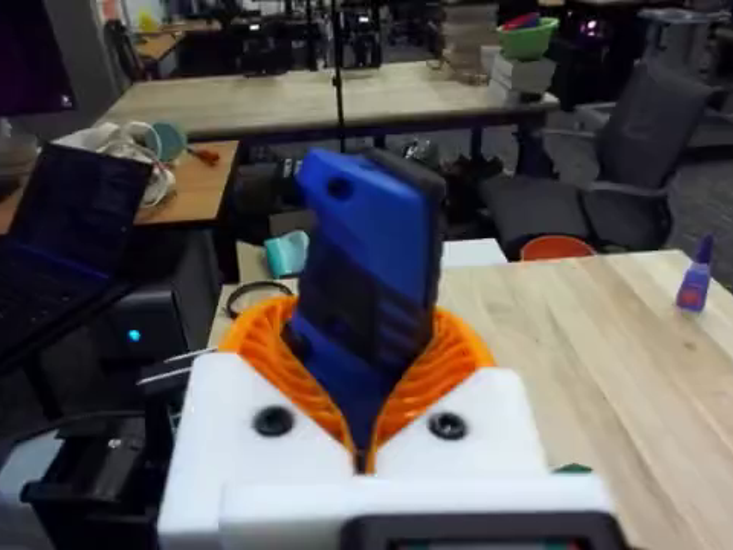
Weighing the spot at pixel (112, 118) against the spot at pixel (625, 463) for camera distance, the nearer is the spot at pixel (625, 463).
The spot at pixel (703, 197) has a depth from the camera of 2.7m.
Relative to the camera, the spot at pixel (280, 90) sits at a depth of 2.3m.
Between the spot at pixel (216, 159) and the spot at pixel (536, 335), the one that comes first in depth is the spot at pixel (536, 335).
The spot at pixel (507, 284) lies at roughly 0.9m from the camera.
